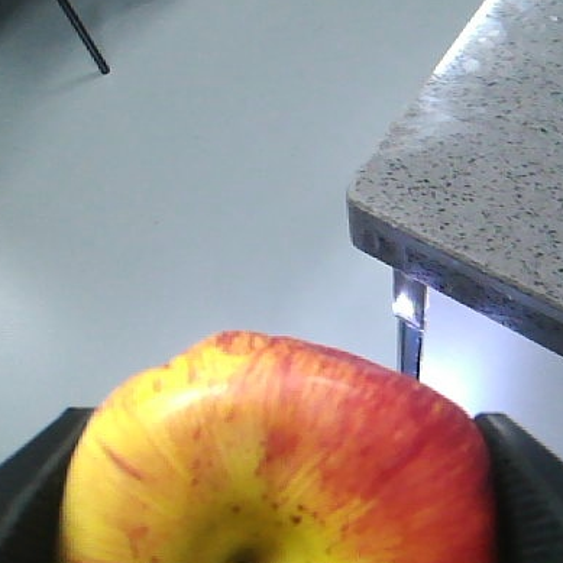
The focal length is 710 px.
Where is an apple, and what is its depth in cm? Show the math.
Location: (277, 495)
Edges: (65, 492), (491, 492)
Apparent size = 491 - 65 = 426 px
Real size ~ 5.7 cm
Distance = focal length * real size / apparent size = 710 * 5.7 / 426 = 9.5 cm
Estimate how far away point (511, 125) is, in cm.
32.4
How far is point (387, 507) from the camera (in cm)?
9.0
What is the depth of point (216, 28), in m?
1.611
